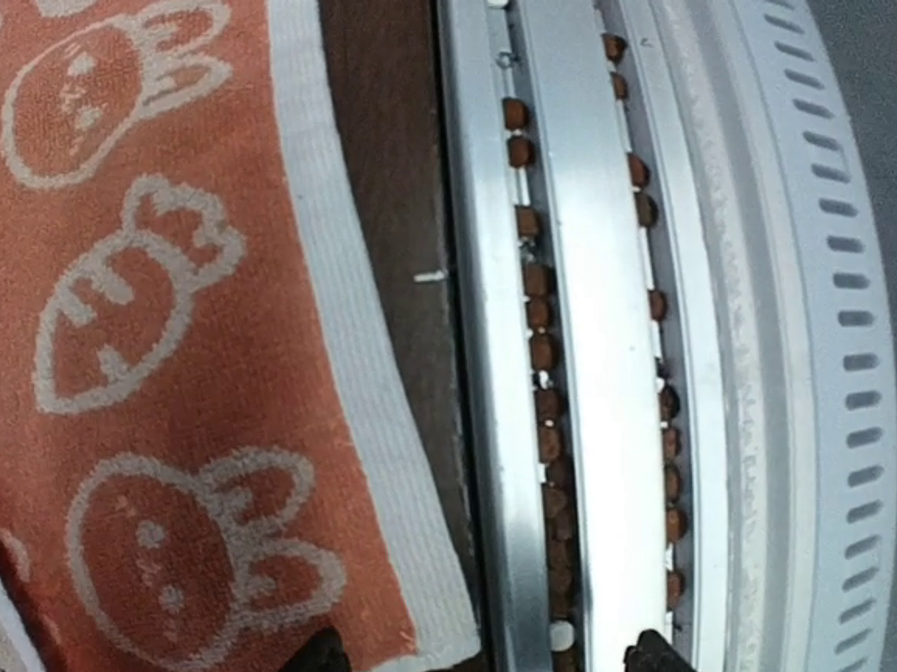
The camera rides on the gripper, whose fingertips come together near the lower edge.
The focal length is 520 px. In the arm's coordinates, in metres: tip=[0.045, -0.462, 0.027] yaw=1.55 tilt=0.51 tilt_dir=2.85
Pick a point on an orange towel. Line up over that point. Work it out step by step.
Orange towel: at (205, 488)
Going straight down, the gripper lands at: (479, 636)
Offset right in the image ≈ -0.059 m
Offset up in the image ≈ 0.032 m
Image right, in the arm's axes = (cos(yaw), sin(yaw)) = (cos(1.55), sin(1.55)) = (0.021, 1.000)
Image up, in the arm's axes = (-sin(yaw), cos(yaw)) = (-1.000, 0.021)
Move = offset right × image right + offset up × image up = -0.059 × (0.021, 1.000) + 0.032 × (-1.000, 0.021) = (-0.033, -0.058) m
Goal = tip + move = (0.045, -0.462) + (-0.033, -0.058) = (0.012, -0.520) m
Distance to move = √((-0.033)² + (-0.058)²) = 0.067 m
Lined up before the move (within 0.02 m)? 0.067 ≥ 0.02, so no
